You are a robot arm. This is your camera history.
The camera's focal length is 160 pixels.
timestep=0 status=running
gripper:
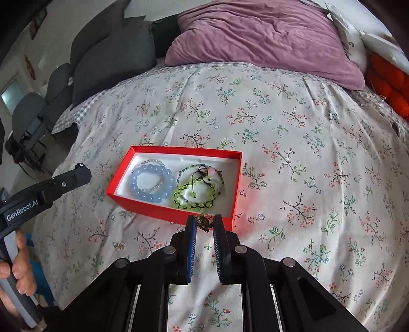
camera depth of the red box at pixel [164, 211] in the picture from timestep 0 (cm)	18
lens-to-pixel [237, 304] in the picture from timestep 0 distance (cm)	14
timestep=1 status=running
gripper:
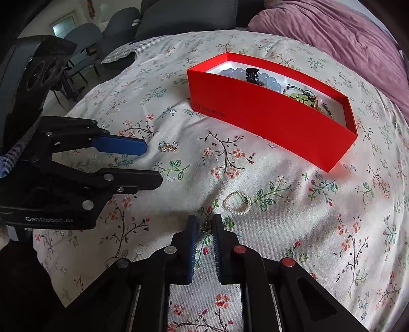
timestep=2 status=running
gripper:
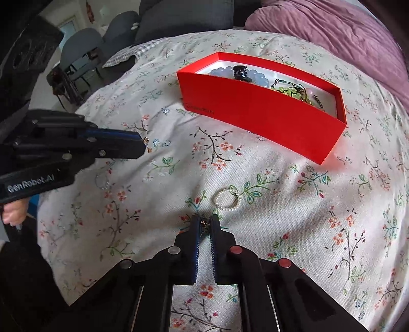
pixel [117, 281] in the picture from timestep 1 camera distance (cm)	5
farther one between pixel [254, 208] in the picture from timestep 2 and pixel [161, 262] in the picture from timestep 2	pixel [254, 208] in the picture from timestep 2
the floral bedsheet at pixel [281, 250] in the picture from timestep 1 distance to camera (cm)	10
